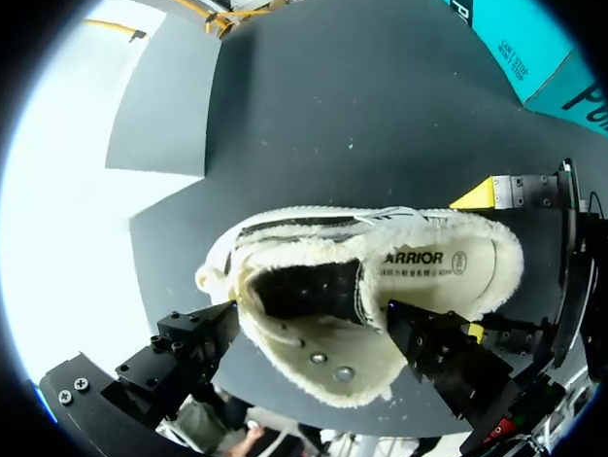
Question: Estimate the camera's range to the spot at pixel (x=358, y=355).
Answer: Roughly 3.9 in.

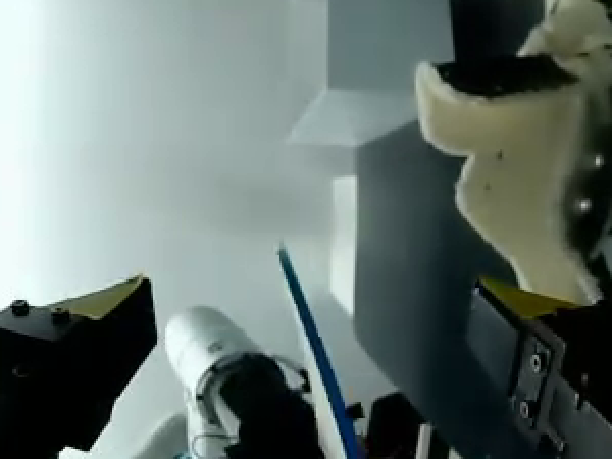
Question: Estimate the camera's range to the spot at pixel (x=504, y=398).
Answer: Roughly 13.1 in.

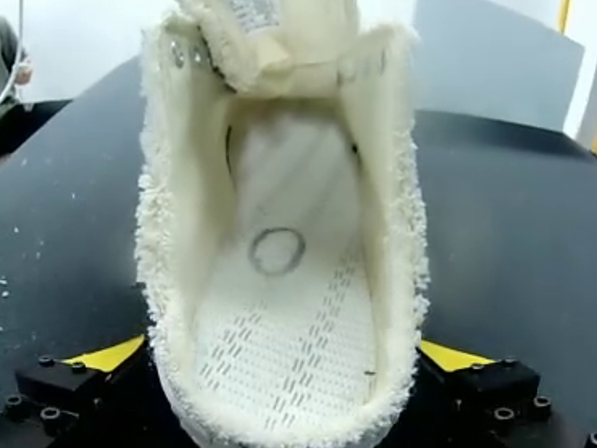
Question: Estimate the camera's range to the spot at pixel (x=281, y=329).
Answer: Roughly 4.2 in.

